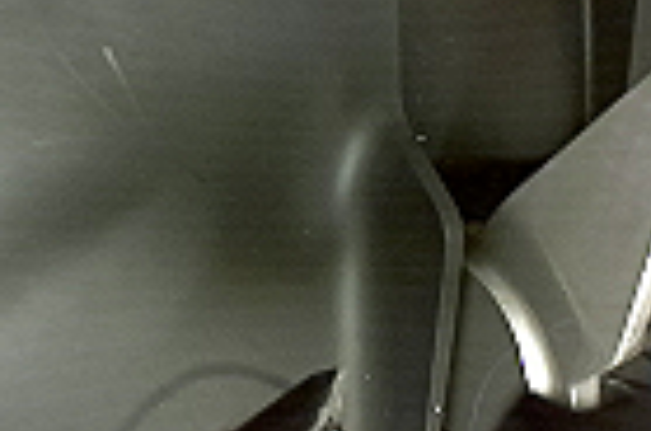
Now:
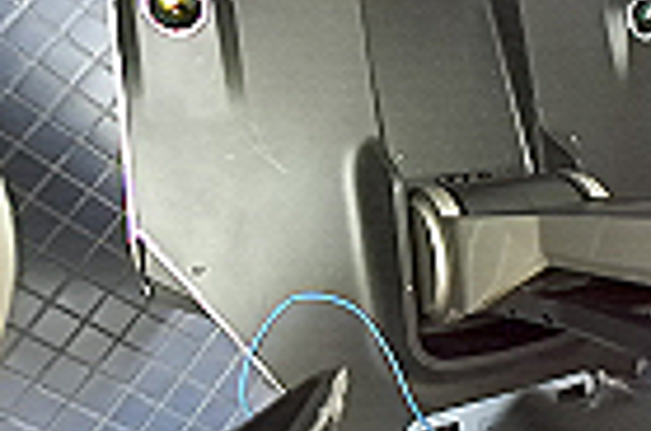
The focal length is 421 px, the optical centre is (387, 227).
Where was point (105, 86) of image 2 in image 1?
out of view
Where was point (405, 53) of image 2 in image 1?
out of view
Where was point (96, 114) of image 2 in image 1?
out of view
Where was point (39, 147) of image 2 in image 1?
out of view
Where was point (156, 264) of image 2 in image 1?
out of view
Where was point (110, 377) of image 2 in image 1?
out of view
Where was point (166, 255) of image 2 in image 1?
out of view
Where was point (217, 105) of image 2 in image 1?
out of view
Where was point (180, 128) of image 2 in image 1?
out of view
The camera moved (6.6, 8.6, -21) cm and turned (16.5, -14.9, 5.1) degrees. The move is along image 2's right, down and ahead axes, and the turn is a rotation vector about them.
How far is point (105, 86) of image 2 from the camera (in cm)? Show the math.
In image 1: out of view, so can't triangulate
Depth ≈ 60.3 cm
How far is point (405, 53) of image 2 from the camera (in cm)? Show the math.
In image 1: out of view, so can't triangulate
Depth ≈ 47.6 cm
